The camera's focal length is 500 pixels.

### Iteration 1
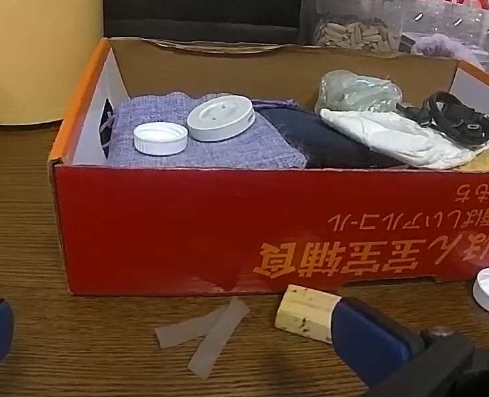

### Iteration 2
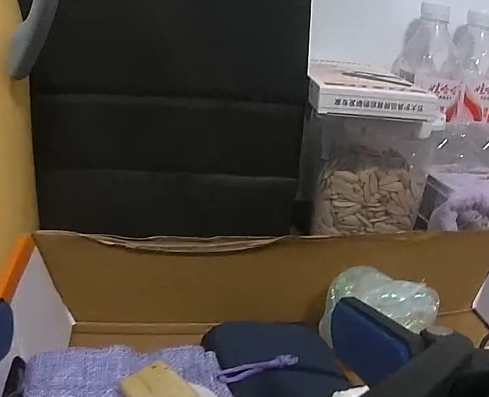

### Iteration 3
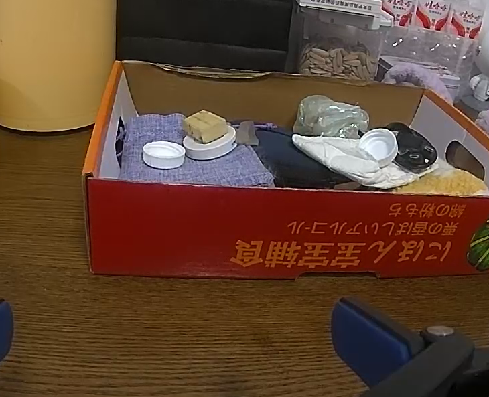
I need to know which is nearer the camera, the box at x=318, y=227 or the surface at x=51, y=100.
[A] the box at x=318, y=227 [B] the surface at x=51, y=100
[A]
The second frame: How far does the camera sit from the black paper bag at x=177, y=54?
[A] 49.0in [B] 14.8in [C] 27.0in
[B]
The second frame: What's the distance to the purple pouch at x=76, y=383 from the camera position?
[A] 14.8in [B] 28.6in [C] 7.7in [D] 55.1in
[C]
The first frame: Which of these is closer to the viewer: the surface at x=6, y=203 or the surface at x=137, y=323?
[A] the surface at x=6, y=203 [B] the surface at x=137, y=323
[B]
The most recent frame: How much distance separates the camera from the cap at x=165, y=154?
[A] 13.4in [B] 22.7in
[A]
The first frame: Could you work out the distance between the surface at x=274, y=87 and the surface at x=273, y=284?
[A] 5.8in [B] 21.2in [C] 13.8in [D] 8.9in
[D]
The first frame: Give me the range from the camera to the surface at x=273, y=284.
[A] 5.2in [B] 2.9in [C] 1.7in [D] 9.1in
[D]
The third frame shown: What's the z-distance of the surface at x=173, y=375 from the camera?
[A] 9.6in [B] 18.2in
[A]
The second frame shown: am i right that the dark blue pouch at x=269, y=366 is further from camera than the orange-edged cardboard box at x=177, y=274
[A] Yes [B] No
[B]
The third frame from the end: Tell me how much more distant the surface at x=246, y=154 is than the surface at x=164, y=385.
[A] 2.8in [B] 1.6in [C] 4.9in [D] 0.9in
[A]
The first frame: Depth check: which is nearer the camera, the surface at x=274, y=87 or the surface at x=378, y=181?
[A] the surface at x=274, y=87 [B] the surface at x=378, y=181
[B]
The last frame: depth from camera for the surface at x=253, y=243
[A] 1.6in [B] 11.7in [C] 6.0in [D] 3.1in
[B]
